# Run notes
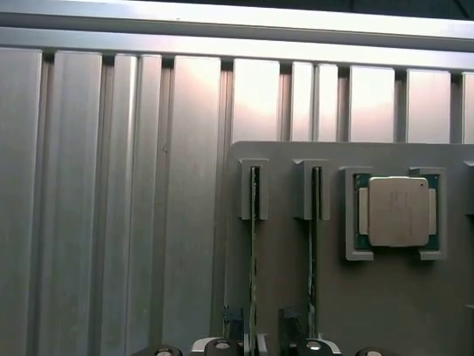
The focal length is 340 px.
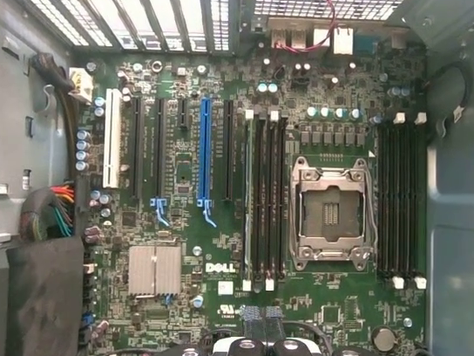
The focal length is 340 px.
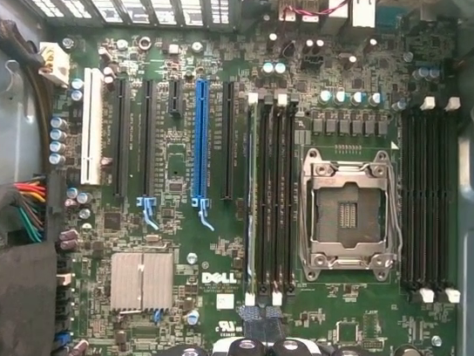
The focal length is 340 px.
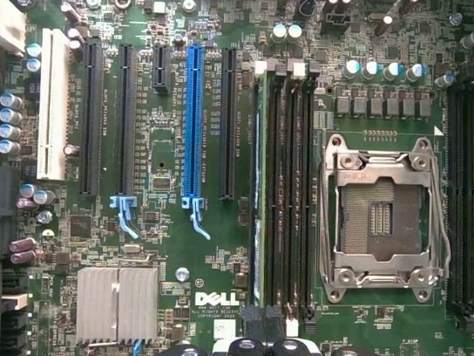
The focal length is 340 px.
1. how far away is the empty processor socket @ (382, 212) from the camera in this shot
Close to 210 millimetres.
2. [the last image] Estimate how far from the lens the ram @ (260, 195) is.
About 187 millimetres.
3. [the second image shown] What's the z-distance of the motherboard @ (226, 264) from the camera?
That's 310 millimetres.
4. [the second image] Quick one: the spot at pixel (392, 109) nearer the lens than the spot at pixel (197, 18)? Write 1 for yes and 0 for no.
0
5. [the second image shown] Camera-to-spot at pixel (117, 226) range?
The camera is 310 millimetres from the spot at pixel (117, 226).
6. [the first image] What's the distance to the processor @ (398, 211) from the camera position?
Looks like 207 millimetres.
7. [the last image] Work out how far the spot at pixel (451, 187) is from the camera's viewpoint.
Looks like 211 millimetres.
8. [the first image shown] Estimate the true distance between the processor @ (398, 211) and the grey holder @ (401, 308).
Roughly 66 millimetres in a straight line.
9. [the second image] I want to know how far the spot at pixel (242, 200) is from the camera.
Approximately 314 millimetres.
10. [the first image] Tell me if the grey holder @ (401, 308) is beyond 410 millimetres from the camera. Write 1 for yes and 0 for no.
0
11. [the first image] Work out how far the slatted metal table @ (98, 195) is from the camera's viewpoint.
That's 227 millimetres.
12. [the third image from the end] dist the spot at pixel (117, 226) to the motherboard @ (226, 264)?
It comes to 104 millimetres.
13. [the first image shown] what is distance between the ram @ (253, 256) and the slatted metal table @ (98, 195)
About 111 millimetres, straight-line.
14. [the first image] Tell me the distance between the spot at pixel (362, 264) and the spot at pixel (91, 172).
Roughly 187 millimetres.
